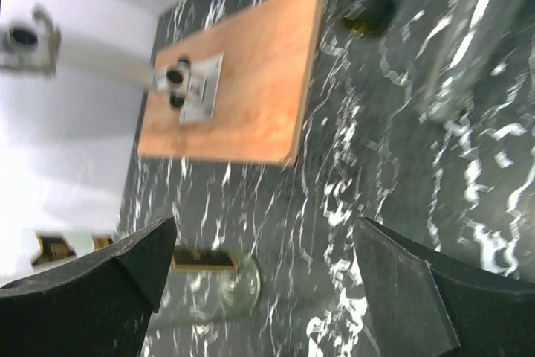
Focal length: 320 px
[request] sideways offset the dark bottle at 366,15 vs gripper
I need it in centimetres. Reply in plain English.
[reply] The sideways correction needed to align the end effector with the dark bottle at 366,15 is 10cm to the right.
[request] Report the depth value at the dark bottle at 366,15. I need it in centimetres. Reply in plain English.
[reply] Measured from the camera, the dark bottle at 366,15 is 32cm away.
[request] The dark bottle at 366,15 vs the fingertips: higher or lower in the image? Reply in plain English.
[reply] The dark bottle at 366,15 is higher in the image.
